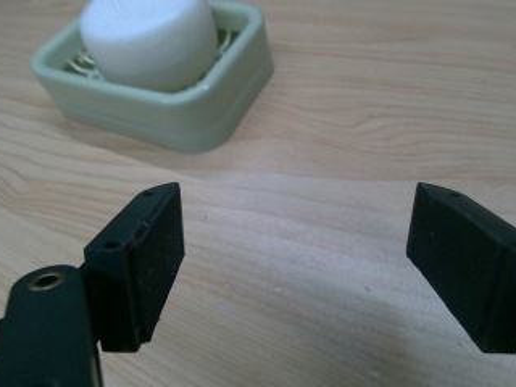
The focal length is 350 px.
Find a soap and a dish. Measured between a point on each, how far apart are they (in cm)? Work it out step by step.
Soap: at (147, 41), depth ≈ 15.8 cm
Dish: at (168, 113), depth ≈ 16.1 cm
Offset in the image plane ≈ 3.4 cm
Depth offset = 16.1 - 15.8 = 0.3 cm
Total distance = sqrt(offset in the image plane^2 + depth offset^2) = sqrt(3.4^2 + 0.3^2) = 3.4 cm
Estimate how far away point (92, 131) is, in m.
0.203
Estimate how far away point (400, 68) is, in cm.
19.3
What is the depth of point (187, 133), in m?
0.168
